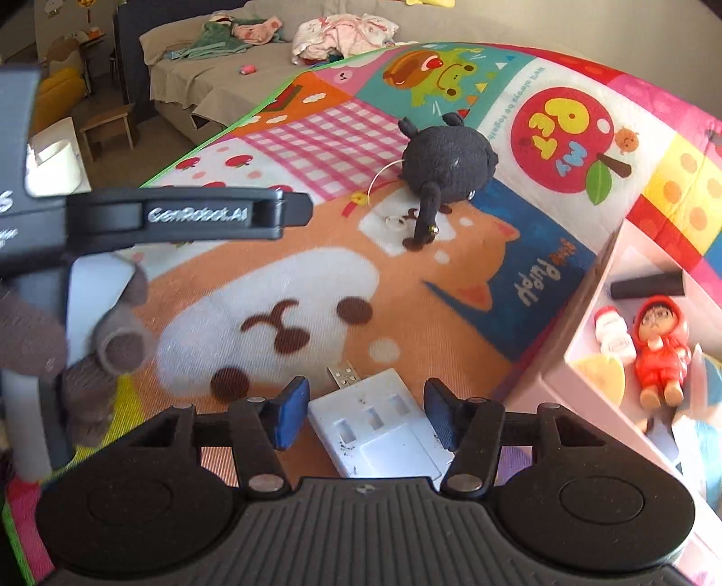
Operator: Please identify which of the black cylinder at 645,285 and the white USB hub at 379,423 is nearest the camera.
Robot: the white USB hub
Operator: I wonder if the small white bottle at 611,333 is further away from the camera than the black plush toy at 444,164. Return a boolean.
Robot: false
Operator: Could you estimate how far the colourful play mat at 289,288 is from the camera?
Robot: around 21.3 cm
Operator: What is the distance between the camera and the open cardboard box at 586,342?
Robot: around 20.6 cm
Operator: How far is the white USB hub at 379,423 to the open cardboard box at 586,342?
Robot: around 17.6 cm
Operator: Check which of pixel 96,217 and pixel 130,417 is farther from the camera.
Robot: pixel 130,417
